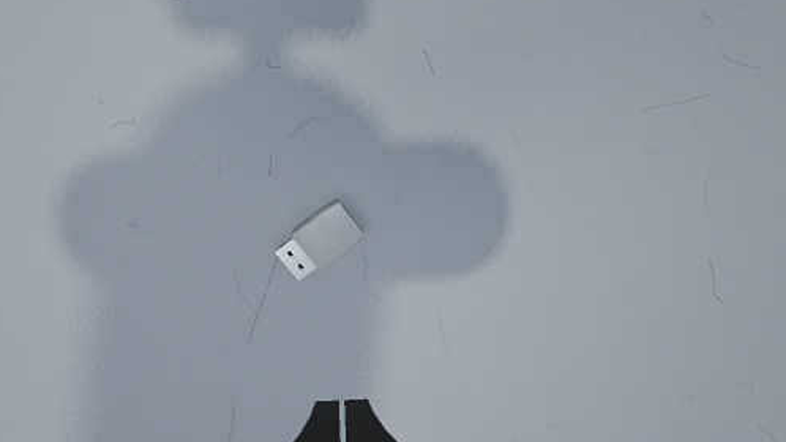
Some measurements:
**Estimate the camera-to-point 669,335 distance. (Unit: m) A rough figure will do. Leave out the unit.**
0.27

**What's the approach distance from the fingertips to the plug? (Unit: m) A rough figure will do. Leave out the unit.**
0.11

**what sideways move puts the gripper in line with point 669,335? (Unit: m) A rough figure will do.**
right 0.13

